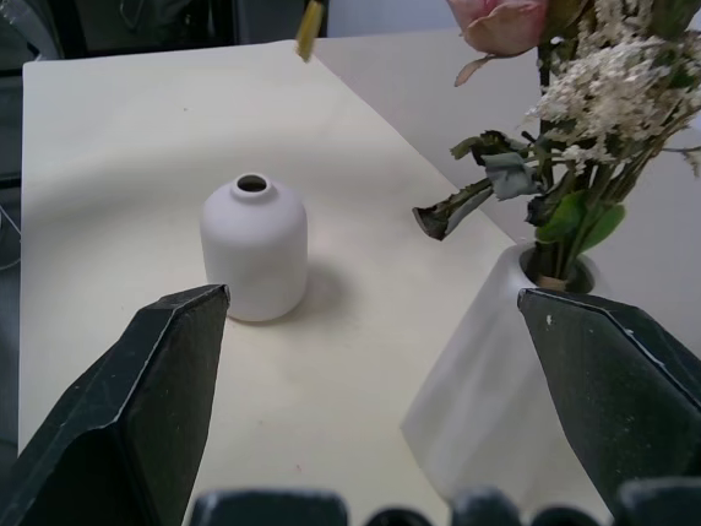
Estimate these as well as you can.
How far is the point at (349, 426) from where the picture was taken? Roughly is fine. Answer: 29 centimetres
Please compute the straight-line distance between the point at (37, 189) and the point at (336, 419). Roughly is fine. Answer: 35 centimetres
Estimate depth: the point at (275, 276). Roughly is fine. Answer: 31 centimetres
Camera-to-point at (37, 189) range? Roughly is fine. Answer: 43 centimetres
